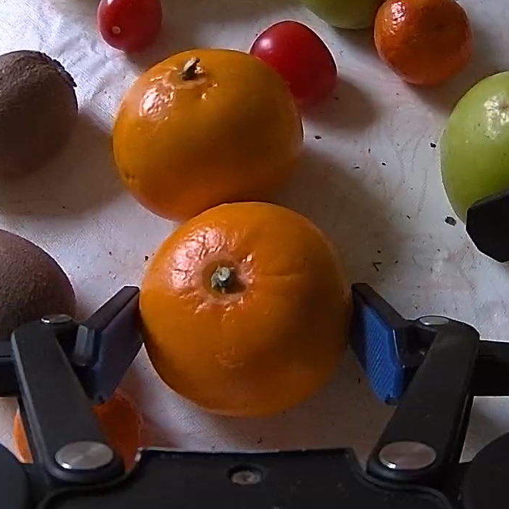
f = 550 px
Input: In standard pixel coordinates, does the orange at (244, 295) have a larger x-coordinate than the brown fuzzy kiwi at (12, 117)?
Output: yes
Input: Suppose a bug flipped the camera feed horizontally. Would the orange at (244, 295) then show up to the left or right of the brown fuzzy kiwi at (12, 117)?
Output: left
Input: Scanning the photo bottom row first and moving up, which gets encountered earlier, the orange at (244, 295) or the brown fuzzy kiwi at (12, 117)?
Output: the orange
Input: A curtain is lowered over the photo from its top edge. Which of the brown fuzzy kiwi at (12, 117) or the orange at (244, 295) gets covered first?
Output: the brown fuzzy kiwi
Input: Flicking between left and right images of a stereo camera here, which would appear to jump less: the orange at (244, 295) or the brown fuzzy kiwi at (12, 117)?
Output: the brown fuzzy kiwi
